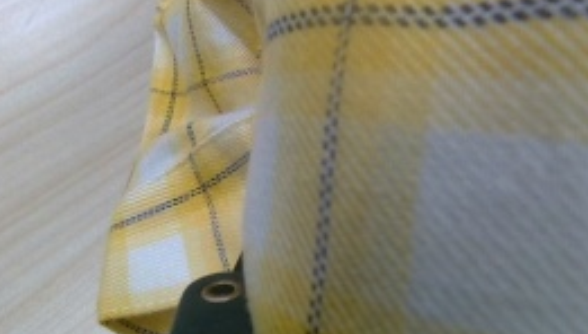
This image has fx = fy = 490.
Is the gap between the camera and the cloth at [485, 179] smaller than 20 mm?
no
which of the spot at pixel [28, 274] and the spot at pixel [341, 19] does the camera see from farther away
spot at pixel [28, 274]
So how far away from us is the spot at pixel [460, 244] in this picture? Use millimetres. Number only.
53
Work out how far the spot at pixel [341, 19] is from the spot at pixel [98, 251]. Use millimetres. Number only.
159
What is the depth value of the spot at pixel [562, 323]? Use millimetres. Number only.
49
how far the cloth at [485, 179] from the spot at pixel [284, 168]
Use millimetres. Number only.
27
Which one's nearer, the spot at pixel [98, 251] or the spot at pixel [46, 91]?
spot at pixel [98, 251]
